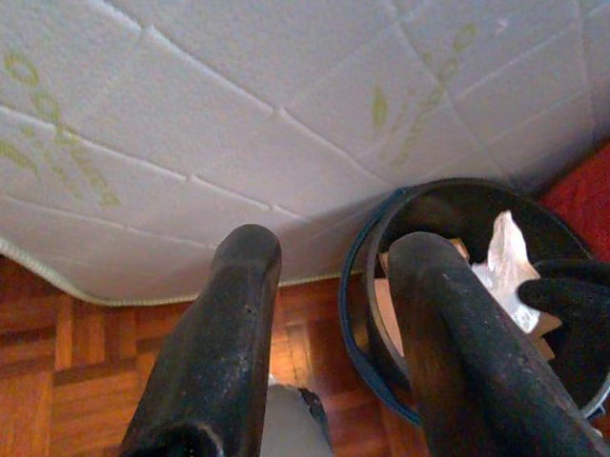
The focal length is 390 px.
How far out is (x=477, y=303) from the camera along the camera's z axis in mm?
68

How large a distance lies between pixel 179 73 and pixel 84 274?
1.165ft

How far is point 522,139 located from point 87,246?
49.6 centimetres

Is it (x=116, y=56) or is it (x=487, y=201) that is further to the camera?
(x=487, y=201)

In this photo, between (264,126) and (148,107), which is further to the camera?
(264,126)

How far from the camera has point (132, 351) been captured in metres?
0.613

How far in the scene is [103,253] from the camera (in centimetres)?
45.3

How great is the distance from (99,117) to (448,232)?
45.1cm

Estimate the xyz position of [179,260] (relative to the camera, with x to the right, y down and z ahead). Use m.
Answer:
(-0.167, 0.035, 0.510)

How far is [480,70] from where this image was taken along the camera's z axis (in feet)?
1.009

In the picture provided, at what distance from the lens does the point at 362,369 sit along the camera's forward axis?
1.456 feet

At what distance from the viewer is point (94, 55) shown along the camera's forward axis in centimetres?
22.6

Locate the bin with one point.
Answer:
[438, 204]

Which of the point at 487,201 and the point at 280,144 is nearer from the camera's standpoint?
the point at 280,144

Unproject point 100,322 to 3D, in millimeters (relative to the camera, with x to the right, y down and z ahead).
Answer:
(-332, 142, 623)

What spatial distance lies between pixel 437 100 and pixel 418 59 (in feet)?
0.186

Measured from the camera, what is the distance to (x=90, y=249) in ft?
1.440

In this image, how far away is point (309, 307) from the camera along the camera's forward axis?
662 mm
